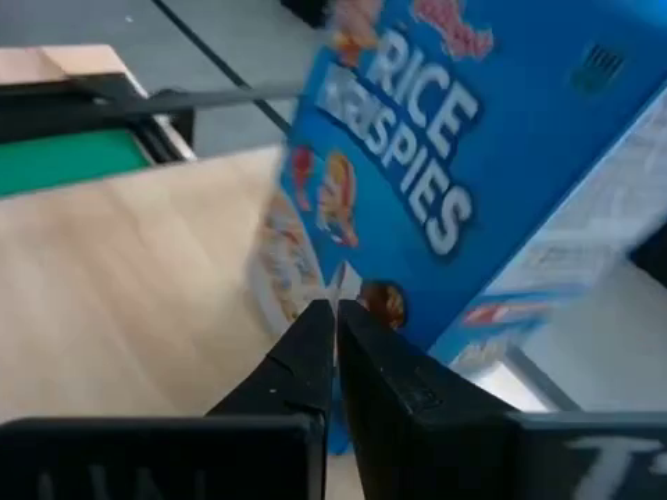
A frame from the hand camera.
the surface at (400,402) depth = 62 mm
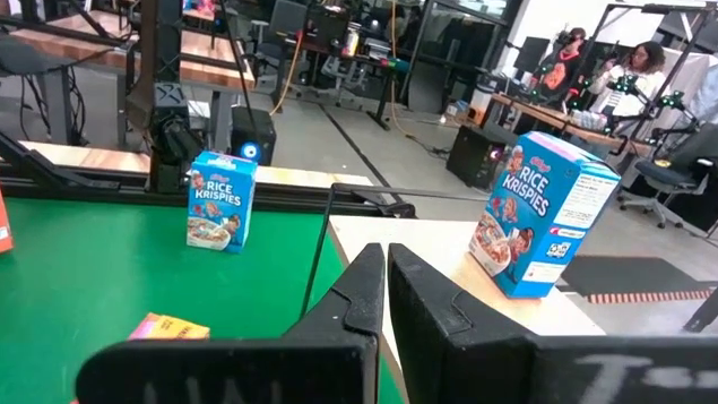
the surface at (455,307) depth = 68 mm
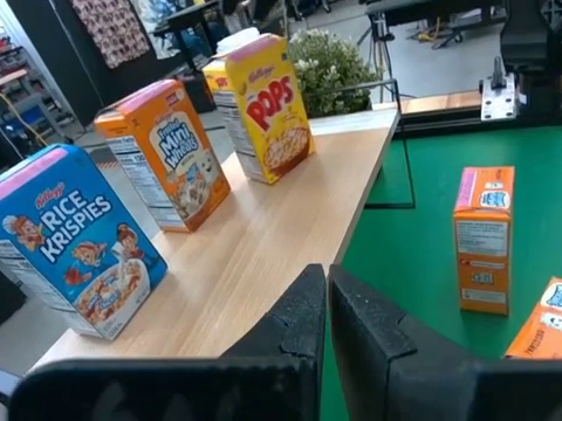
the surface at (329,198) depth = 332 mm
